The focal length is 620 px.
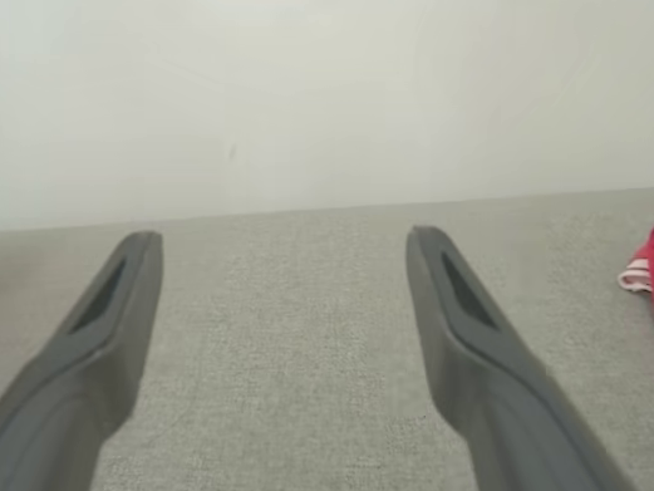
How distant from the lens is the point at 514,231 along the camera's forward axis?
415 millimetres

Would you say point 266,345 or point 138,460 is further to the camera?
point 266,345

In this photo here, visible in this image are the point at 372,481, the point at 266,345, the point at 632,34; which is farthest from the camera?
the point at 632,34

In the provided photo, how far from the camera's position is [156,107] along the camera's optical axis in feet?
1.950

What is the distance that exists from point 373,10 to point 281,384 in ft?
1.270

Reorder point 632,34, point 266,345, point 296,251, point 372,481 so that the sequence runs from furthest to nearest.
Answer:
point 632,34, point 296,251, point 266,345, point 372,481

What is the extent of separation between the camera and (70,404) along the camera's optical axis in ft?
0.252

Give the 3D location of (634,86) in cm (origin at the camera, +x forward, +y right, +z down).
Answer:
(57.4, 28.6, -14.9)

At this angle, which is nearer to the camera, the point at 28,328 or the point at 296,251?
the point at 28,328

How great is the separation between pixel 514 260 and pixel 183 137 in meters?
0.365

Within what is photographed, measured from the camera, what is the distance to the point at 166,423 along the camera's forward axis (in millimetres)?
270

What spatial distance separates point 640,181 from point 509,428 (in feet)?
2.034

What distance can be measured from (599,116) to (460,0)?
0.175 m

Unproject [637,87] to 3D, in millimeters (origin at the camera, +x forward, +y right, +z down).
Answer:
(575, 289, -148)

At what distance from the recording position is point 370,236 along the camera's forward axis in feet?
1.377

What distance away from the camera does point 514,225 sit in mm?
423

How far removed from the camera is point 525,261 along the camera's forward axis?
0.375 m

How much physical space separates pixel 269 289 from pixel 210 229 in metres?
0.111

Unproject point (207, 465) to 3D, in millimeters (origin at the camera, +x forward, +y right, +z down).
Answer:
(250, -49, 89)

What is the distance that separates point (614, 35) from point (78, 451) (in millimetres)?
600

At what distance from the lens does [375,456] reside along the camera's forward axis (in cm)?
24.9

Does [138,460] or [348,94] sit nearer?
[138,460]

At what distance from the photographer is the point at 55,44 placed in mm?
569
